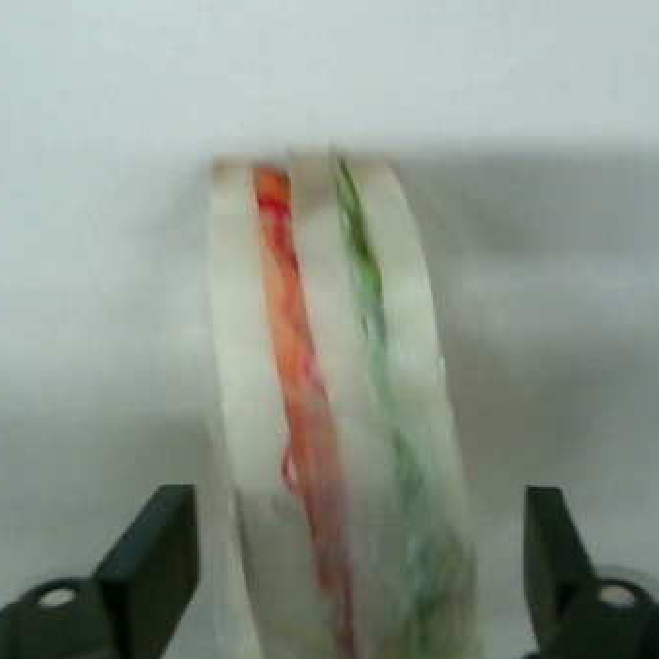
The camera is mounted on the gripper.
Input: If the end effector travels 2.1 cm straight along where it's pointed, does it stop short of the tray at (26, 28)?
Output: Yes
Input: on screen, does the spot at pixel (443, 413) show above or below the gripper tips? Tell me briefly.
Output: The spot at pixel (443, 413) appears above the gripper tips in the shot.
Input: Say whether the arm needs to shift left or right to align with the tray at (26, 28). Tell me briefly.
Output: Confirmed: left.
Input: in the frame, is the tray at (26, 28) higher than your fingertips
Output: Yes.
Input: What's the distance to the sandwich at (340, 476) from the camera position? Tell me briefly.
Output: It's roughly 15.1 cm from the lens.
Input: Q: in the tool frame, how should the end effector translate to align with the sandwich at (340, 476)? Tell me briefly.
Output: Correction is 0.4 cm to the left and 1.3 cm up.
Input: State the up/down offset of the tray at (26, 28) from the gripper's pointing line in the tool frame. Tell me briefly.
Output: Go 10.7 cm up.
